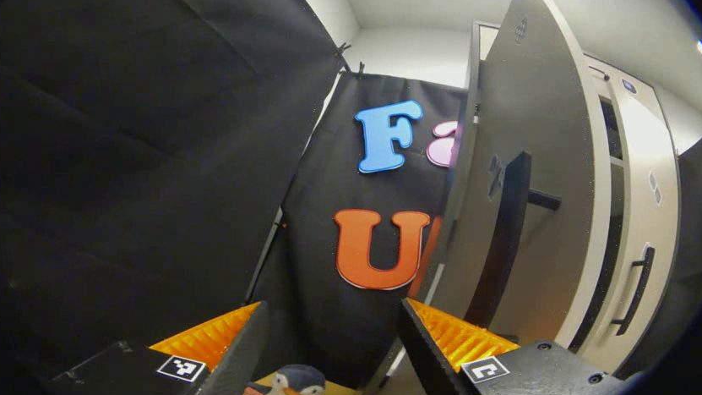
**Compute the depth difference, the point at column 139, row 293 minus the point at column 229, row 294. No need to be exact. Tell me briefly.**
About -13 inches.

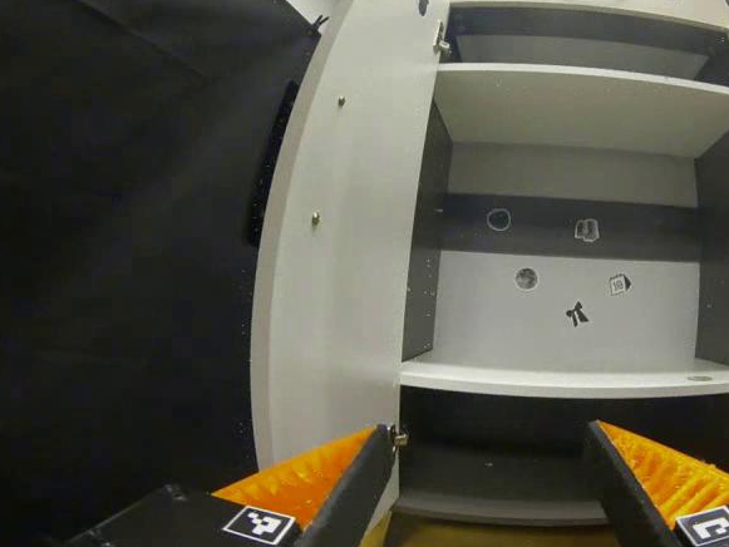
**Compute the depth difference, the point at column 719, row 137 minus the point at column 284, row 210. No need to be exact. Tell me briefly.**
About 9 inches.

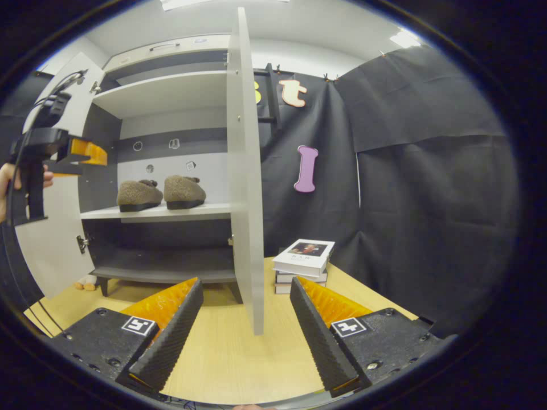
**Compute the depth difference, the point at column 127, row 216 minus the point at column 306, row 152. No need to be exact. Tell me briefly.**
About -26 inches.

